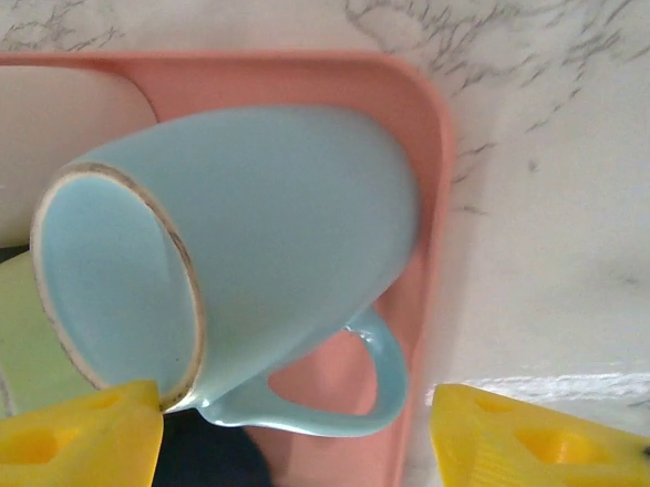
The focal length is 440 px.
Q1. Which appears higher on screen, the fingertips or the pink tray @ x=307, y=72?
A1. The pink tray @ x=307, y=72 is higher in the photo.

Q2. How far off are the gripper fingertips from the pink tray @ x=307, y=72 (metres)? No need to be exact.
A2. The pink tray @ x=307, y=72 is 0.12 metres away.

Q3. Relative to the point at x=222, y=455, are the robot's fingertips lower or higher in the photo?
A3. The robot's fingertips are higher in the photo.

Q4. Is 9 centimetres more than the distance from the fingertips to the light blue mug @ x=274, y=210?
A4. Yes.

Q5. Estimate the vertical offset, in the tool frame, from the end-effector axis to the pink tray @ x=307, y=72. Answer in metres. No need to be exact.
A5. You'd move 0.06 metres up.

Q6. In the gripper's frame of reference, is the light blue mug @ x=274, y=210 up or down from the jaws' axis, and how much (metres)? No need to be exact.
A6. It's 0.04 metres up in the gripper's frame.

